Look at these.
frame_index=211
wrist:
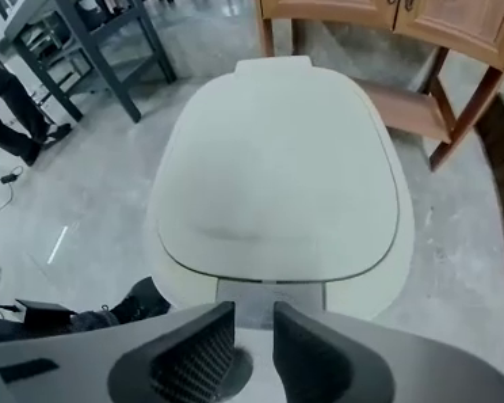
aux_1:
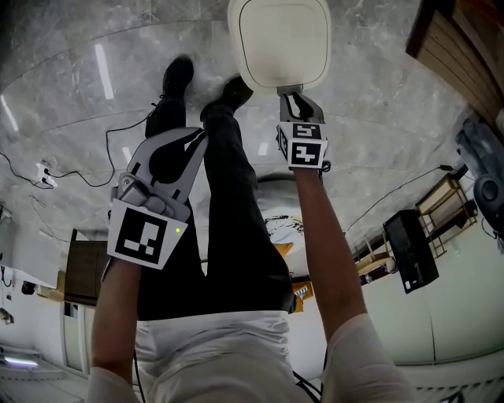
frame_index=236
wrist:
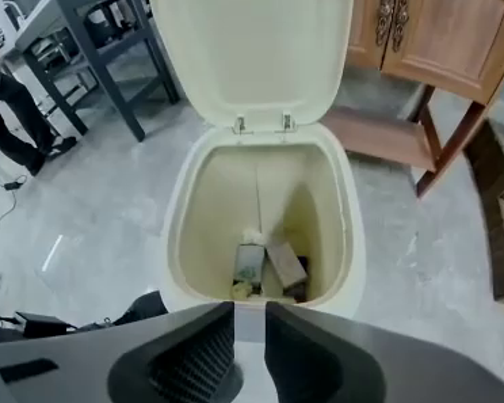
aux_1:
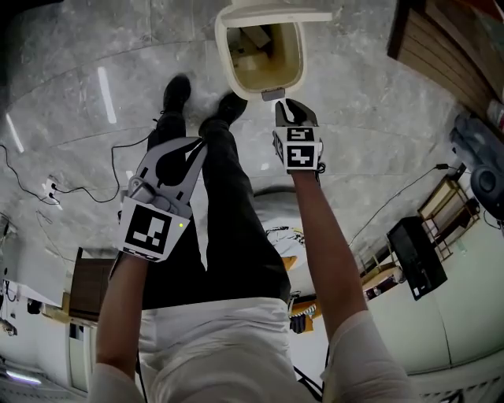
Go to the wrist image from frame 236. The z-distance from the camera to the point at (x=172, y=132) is 38.8 inches.
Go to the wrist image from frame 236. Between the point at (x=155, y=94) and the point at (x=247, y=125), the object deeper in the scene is the point at (x=155, y=94).
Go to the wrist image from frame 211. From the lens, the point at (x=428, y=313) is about 15.2 inches away.
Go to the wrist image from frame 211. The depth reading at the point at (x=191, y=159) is 6.9 inches.
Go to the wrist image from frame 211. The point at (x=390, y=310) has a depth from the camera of 16.2 inches.
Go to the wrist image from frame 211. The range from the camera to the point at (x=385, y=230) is 4.9 inches.
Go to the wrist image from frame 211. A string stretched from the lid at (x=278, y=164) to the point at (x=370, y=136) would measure 3.5 inches.
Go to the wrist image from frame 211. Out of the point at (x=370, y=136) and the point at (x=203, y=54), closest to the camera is the point at (x=370, y=136).
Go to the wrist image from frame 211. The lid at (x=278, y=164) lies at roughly 6.3 inches from the camera.
